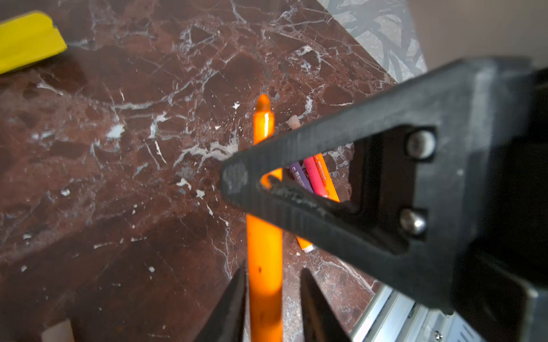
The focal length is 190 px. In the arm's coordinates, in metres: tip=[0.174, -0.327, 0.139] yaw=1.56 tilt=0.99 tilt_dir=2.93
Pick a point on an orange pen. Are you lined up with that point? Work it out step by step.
Orange pen: at (265, 262)
Going straight down, the gripper lands at: (271, 281)
Gap right in the image ≈ -0.008 m
Gap up in the image ≈ 0.006 m
Image right, in the arm's axes = (cos(yaw), sin(yaw)) = (cos(1.56), sin(1.56)) = (0.011, 1.000)
Image up, in the arm's axes = (-sin(yaw), cos(yaw)) = (-1.000, 0.011)
Move = gap right × image right + gap up × image up = -0.008 × (0.011, 1.000) + 0.006 × (-1.000, 0.011) = (-0.006, -0.008) m
New position = tip + move = (0.174, -0.327) + (-0.006, -0.008) = (0.168, -0.335) m
Length of the move = √((-0.006)² + (-0.008)²) = 0.010 m
Lined up (within 0.02 m)? 0.010 < 0.02, so yes
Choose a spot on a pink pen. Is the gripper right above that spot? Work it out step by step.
Pink pen: at (316, 183)
Going straight down, the gripper lands at: (271, 281)
Gap right in the image ≈ 0.101 m
Gap up in the image ≈ 0.113 m
Image right, in the arm's axes = (cos(yaw), sin(yaw)) = (cos(1.56), sin(1.56)) = (0.011, 1.000)
Image up, in the arm's axes = (-sin(yaw), cos(yaw)) = (-1.000, 0.011)
Move = gap right × image right + gap up × image up = 0.101 × (0.011, 1.000) + 0.113 × (-1.000, 0.011) = (-0.112, 0.102) m
New position = tip + move = (0.174, -0.327) + (-0.112, 0.102) = (0.062, -0.225) m
Length of the move = √((-0.112)² + 0.102²) = 0.151 m
Lined up (within 0.02 m)? 0.151 ≥ 0.02, so no
